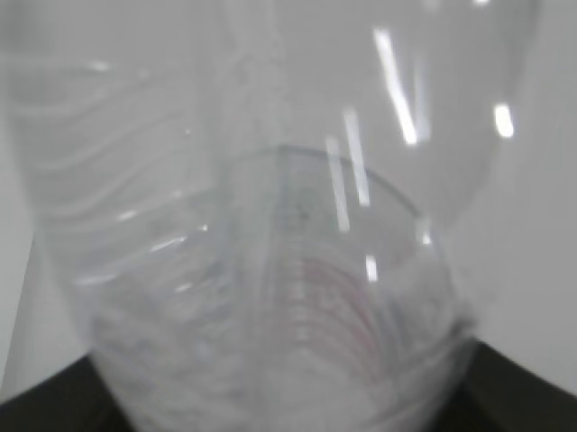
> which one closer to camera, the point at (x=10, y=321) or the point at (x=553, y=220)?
the point at (x=553, y=220)
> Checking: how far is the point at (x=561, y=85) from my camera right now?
about 376 millimeters
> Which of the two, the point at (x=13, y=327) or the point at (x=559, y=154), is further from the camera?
the point at (x=13, y=327)
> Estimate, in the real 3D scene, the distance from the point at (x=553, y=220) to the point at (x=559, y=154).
about 55 millimeters
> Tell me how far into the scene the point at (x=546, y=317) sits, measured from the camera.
about 326 millimeters
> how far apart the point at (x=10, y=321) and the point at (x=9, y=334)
about 12 millimeters
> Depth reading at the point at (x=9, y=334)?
about 427 millimeters
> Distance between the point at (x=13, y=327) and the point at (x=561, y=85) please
about 545 millimeters
